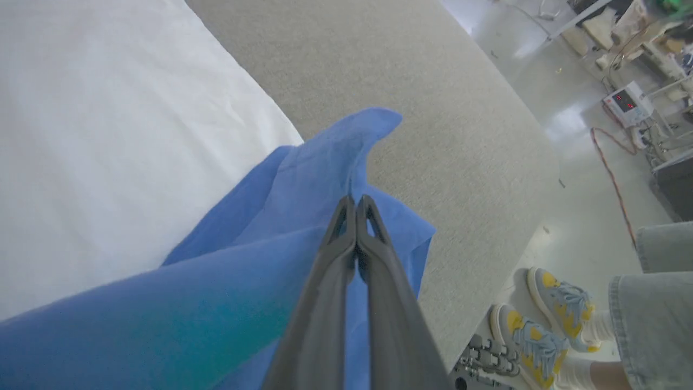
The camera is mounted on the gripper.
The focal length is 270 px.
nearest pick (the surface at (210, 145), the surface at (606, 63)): The surface at (210, 145).
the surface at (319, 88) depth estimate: 247 mm.
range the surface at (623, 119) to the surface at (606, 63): 723 mm.
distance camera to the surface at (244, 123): 203 mm.
